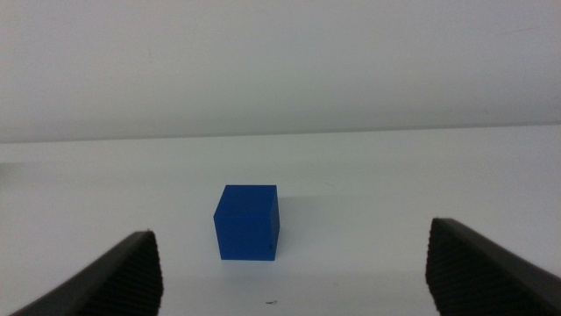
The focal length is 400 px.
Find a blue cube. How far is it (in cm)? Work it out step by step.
Location: (247, 222)
Edges: (246, 185), (246, 260)
Size in pixels = 260 - 185 = 75 px
Actual size ≈ 6.8 cm
Depth = focal length * actual size / size in pixels = 400 * 6.8 / 75 = 36.3 cm
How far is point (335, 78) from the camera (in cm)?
61.5
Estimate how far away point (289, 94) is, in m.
0.631
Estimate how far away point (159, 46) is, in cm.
59.7
